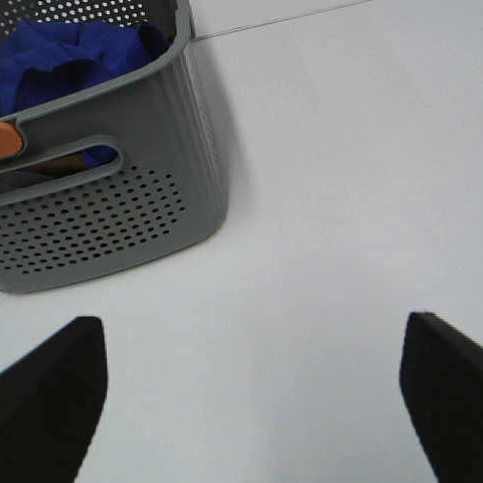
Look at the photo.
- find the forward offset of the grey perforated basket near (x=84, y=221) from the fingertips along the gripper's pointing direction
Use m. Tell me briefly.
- Around 0.26 meters to go.
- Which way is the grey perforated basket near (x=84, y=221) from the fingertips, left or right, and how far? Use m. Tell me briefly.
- Should be 0.13 meters left.
